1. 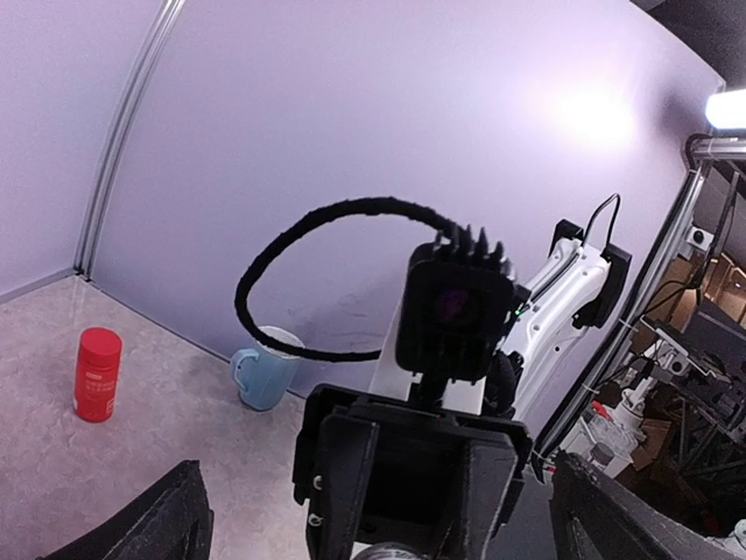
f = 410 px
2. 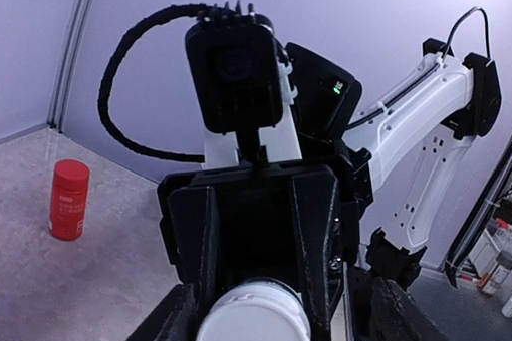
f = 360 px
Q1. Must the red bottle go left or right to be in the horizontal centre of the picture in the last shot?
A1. right

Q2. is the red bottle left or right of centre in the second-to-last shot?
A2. left

